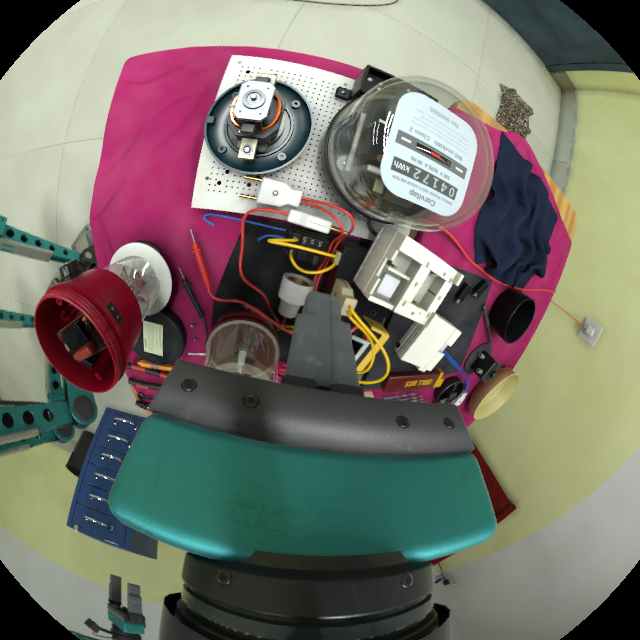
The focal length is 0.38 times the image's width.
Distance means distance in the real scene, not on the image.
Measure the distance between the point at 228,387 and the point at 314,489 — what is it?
0.035 metres

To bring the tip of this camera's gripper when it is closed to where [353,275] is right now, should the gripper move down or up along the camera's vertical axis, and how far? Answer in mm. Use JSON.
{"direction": "up", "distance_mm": 43}

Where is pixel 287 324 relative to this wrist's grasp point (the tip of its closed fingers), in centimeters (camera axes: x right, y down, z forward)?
(-4.2, 1.1, 16.2)

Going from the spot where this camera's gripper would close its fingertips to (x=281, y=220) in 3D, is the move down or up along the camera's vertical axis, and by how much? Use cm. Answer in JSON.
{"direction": "up", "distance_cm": 10.5}

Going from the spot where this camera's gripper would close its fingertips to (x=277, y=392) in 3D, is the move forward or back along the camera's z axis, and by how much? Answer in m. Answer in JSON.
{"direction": "back", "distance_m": 0.090}

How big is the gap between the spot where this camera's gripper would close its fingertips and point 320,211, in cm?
13.5

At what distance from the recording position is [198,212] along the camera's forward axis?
223mm

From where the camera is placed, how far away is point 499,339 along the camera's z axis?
41.9 centimetres

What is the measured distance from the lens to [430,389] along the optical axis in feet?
1.450

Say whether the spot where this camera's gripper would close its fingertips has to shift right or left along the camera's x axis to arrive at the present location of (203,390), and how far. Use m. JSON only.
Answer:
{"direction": "left", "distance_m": 0.030}

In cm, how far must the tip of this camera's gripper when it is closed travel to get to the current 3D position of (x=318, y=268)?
12.9

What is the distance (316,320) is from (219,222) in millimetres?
193

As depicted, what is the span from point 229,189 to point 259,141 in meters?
0.065

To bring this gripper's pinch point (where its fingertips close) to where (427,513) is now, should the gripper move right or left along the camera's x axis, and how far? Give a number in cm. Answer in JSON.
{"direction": "right", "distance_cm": 2.5}

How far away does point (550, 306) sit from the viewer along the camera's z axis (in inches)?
25.96

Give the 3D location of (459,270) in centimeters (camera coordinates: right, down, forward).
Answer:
(20.3, -7.2, 30.6)

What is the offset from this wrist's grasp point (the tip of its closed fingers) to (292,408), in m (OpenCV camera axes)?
(-0.007, 0.028, -0.094)

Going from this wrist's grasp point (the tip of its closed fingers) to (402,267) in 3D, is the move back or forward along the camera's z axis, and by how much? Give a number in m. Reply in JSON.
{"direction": "forward", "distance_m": 0.067}

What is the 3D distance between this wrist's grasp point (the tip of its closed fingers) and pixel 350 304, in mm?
75

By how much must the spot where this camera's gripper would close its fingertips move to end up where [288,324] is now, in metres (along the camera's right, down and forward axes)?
(-0.041, 0.011, 0.162)
